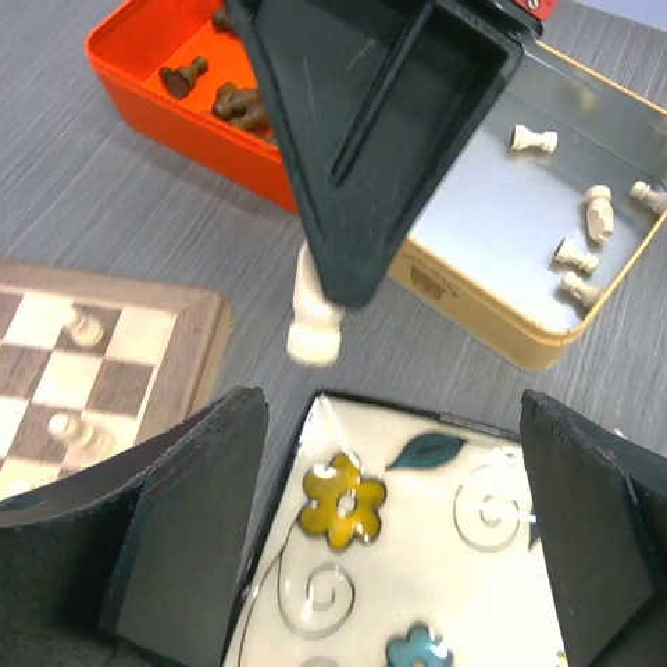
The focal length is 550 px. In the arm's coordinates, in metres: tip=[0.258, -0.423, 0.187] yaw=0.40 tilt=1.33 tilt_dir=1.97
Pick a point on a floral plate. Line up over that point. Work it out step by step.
Floral plate: at (418, 556)
Going straight down, the gripper lands at: (395, 500)
Gap right in the picture ≈ 0.013 m
Gap up in the picture ≈ -0.028 m
Picture right, in the arm's axes = (cos(yaw), sin(yaw)) = (cos(0.40), sin(0.40)) = (0.921, 0.389)
Picture up, in the arm's axes = (-sin(yaw), cos(yaw)) = (-0.389, 0.921)
Move = gap right × picture right + gap up × picture up = 0.013 × (0.921, 0.389) + (-0.028) × (-0.389, 0.921) = (0.023, -0.021) m
Goal = tip + move = (0.258, -0.423) + (0.023, -0.021) = (0.281, -0.444) m
Length of the move = √(0.023² + (-0.021)²) = 0.031 m
Lined up to begin with (within 0.02 m)? 0.031 ≥ 0.02, so no
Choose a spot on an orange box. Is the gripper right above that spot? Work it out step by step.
Orange box: at (139, 56)
Going straight down, the gripper lands at: (395, 500)
Gap right in the picture ≈ -0.189 m
Gap up in the picture ≈ 0.315 m
Picture right, in the arm's axes = (cos(yaw), sin(yaw)) = (cos(0.40), sin(0.40)) = (0.921, 0.389)
Picture up, in the arm's axes = (-sin(yaw), cos(yaw)) = (-0.389, 0.921)
Move = gap right × picture right + gap up × picture up = -0.189 × (0.921, 0.389) + 0.315 × (-0.389, 0.921) = (-0.297, 0.217) m
Goal = tip + move = (0.258, -0.423) + (-0.297, 0.217) = (-0.039, -0.206) m
Length of the move = √((-0.297)² + 0.217²) = 0.368 m
Lined up (within 0.02 m)? 0.368 ≥ 0.02, so no
